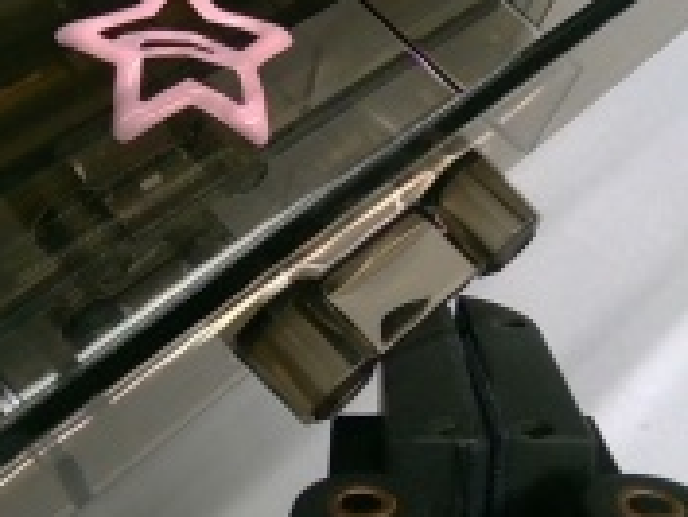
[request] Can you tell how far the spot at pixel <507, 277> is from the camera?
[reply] 7.7 inches
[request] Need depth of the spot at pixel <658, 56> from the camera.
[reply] 9.3 inches
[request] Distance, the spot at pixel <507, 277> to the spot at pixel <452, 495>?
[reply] 4.8 inches
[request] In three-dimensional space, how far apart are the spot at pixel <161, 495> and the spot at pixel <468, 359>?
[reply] 3.4 inches
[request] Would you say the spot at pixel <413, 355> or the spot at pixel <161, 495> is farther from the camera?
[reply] the spot at pixel <161, 495>
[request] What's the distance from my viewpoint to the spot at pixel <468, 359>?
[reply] 3.8 inches
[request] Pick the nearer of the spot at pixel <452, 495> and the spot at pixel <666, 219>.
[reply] the spot at pixel <452, 495>
